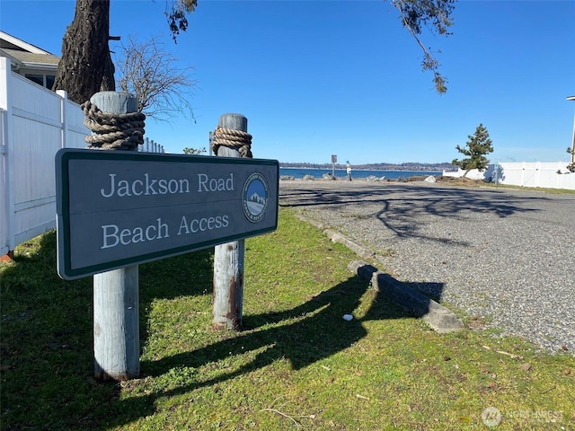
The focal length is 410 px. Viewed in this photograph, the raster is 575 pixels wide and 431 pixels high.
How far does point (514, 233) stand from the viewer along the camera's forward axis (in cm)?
870

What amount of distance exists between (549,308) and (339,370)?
8.85 feet

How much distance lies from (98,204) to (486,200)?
16.5 metres

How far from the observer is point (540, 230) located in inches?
362

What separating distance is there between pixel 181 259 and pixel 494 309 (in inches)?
160

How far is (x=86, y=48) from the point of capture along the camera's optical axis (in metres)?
9.30

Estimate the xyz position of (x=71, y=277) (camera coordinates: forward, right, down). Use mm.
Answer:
(1966, -1041, 301)

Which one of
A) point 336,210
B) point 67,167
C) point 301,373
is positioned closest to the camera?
point 67,167

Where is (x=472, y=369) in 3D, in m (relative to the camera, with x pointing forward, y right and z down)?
(3.01, 1.36, 1.14)

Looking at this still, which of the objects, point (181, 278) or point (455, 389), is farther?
point (181, 278)

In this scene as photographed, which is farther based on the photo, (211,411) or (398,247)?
(398,247)

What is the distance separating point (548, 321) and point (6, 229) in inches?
239

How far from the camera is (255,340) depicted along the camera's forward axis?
11.6 ft

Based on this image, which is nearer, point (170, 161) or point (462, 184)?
point (170, 161)

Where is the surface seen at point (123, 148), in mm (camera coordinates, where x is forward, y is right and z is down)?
(2457, -987, -403)

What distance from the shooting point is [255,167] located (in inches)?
130

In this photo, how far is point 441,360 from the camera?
315 cm

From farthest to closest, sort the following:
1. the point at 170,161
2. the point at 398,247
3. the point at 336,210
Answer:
the point at 336,210 → the point at 398,247 → the point at 170,161

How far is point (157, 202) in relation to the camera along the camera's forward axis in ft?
7.82

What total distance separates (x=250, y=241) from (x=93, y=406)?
470 centimetres

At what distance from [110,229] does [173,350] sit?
1.52 meters

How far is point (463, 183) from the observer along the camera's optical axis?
1283 inches

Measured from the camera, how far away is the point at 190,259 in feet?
19.7
